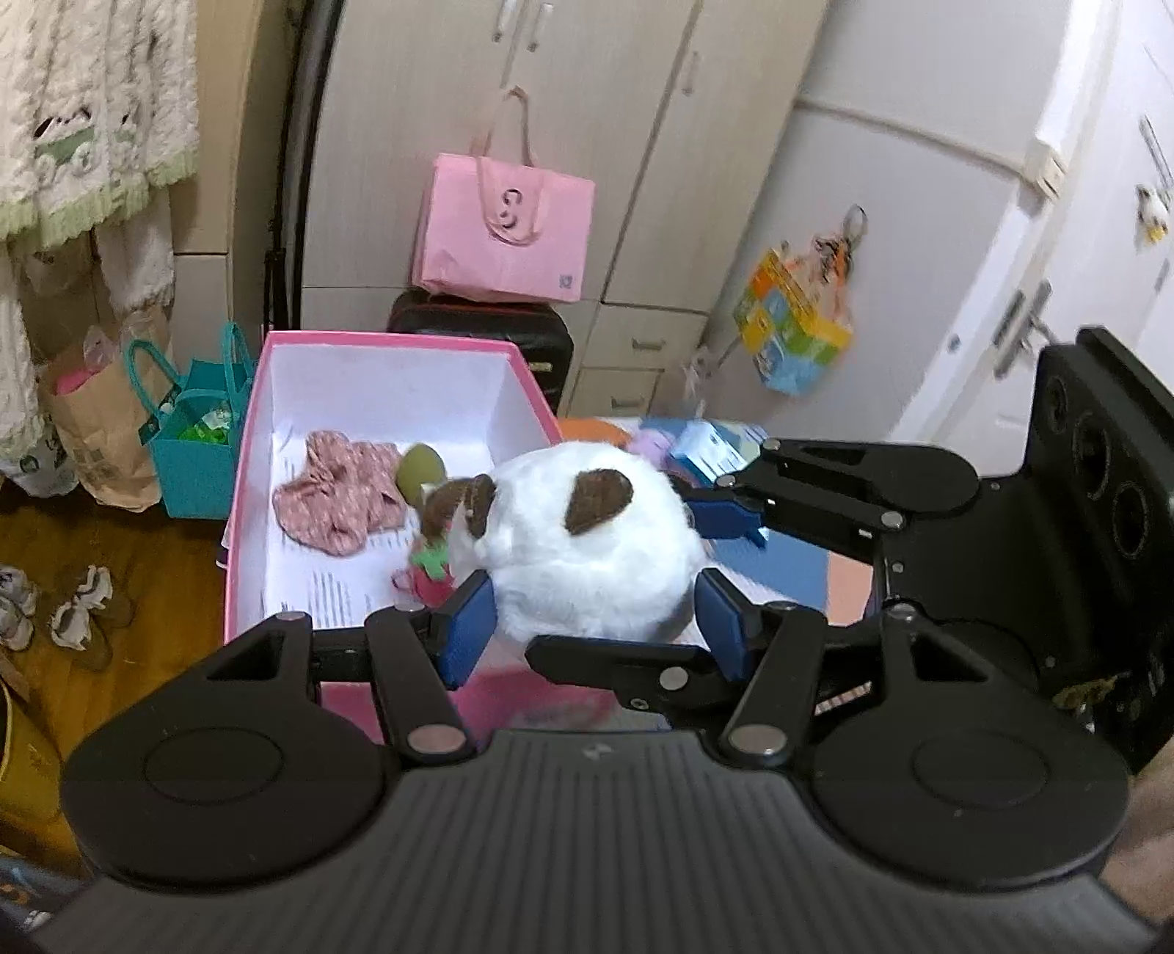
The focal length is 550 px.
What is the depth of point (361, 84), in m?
0.754
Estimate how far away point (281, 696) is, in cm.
6.1
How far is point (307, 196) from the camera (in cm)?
67.8
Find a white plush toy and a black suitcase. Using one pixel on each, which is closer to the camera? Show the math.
White plush toy: at (585, 538), depth ≈ 14.3 cm
Black suitcase: at (536, 329), depth ≈ 103.4 cm
Comparison: 14.3 < 103.4
Closer: white plush toy
